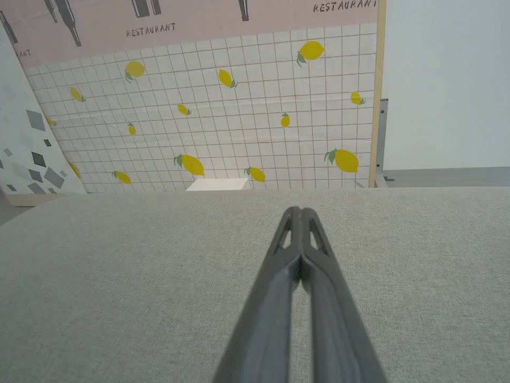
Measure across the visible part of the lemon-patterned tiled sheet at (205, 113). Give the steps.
Actual span ~ 47.3 cm
Endpoints: (200, 41), (210, 177)
Span in the image = sqrt((210 - 200)**2 + (177 - 41)**2) = 136 px
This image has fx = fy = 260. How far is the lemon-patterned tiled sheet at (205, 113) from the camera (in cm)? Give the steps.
Distance = focal length * actual span / span in the image = 260 * 47.3 / 136 = 90.4 cm
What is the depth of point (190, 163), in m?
1.019
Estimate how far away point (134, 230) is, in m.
0.371
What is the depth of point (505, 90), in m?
0.882
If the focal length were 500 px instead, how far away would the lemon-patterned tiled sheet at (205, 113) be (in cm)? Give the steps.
Distance = focal length * actual span / span in the image = 500 * 47.3 / 136 = 173.9 cm
